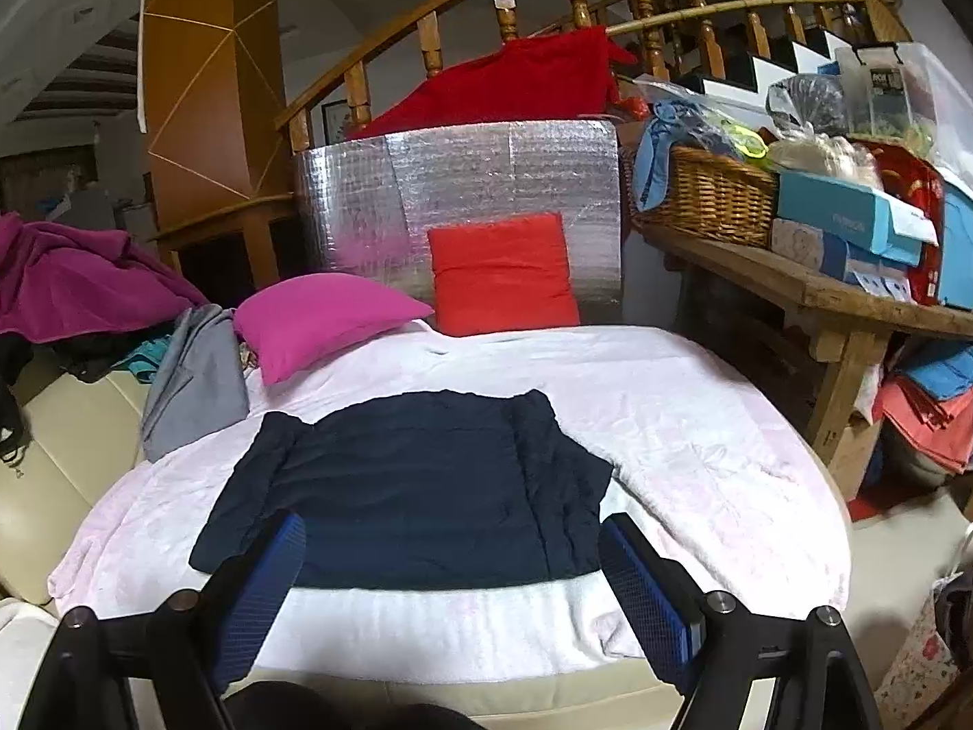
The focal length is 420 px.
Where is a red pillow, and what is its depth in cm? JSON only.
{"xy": [499, 277], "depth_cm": 112.5}
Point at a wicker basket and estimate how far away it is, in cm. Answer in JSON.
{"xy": [716, 197], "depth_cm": 71.5}
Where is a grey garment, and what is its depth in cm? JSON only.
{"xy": [199, 391], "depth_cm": 81.2}
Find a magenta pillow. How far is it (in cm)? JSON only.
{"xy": [297, 320], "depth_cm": 83.8}
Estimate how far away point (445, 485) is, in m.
0.475
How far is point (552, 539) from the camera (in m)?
0.396
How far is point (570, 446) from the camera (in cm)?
54.2
